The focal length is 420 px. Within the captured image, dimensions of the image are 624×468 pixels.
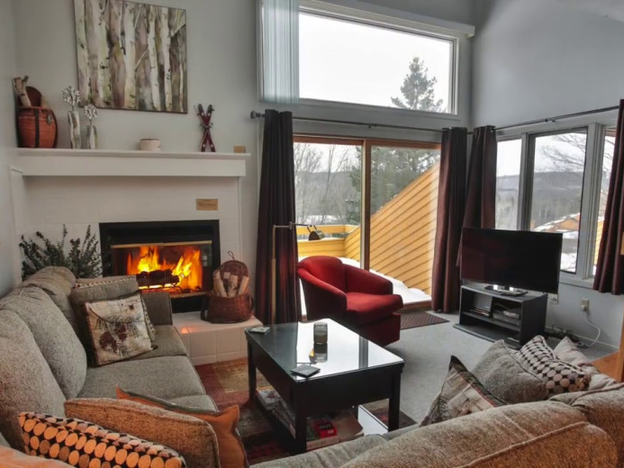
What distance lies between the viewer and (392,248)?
4842 mm

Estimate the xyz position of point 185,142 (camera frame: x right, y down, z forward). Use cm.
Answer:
(-111, -81, 366)

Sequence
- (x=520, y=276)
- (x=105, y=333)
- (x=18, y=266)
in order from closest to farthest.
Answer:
(x=105, y=333), (x=18, y=266), (x=520, y=276)

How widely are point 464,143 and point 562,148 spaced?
97cm

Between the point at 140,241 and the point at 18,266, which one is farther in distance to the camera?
the point at 140,241

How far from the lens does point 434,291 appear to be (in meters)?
4.86

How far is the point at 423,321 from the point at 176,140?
10.1 ft

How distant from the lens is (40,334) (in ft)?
5.49

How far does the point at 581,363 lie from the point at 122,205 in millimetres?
3312

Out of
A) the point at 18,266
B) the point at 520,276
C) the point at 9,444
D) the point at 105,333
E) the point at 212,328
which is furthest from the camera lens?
the point at 520,276

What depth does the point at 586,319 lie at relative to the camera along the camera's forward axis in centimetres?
385

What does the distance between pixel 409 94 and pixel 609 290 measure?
2754 mm

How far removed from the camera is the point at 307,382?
1.97 metres

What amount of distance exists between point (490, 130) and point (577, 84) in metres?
0.88

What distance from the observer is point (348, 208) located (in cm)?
456

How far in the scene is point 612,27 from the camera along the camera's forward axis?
359 centimetres

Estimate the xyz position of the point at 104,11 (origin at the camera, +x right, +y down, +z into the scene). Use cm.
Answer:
(-166, -178, 331)

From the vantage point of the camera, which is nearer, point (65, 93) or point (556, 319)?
point (65, 93)

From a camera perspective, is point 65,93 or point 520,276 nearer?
point 65,93

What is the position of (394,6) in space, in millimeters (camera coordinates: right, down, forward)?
(879, -2415, 4447)

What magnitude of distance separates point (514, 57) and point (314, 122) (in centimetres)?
227

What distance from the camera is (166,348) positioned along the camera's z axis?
2445 mm

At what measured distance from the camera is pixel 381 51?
4590 mm
